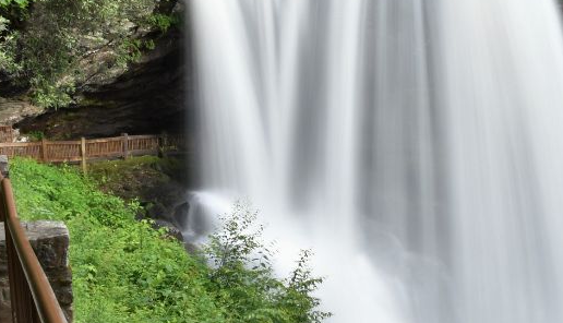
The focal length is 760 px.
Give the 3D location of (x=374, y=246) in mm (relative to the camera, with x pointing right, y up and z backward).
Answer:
(2282, -2052, -18210)

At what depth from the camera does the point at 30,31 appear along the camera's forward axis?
14781 millimetres

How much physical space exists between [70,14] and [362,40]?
305 inches

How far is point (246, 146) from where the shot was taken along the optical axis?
61.8ft

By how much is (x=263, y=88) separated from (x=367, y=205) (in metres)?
3.90

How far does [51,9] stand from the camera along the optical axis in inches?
562

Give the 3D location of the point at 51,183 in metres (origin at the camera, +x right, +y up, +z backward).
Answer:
(-4.33, -0.43, -15.48)

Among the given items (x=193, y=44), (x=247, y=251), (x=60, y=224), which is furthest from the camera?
(x=193, y=44)

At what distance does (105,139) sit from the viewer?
1979 centimetres

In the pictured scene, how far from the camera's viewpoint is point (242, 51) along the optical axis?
1896 cm

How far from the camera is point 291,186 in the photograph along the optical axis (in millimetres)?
18916

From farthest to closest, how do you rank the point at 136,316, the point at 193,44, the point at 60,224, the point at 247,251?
1. the point at 193,44
2. the point at 247,251
3. the point at 136,316
4. the point at 60,224

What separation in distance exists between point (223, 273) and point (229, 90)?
827 centimetres

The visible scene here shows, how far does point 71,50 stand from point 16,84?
135 inches

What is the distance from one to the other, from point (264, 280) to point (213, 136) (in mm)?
7770

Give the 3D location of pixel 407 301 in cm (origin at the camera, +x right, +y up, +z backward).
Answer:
(283, -314, -1668)

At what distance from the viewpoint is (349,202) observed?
18853mm

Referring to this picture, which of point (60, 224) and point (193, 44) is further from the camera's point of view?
point (193, 44)

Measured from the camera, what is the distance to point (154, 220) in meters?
16.6

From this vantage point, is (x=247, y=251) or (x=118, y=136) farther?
(x=118, y=136)

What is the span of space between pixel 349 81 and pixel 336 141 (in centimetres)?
161

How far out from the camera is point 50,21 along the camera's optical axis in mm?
14443

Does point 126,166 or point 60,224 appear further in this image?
point 126,166
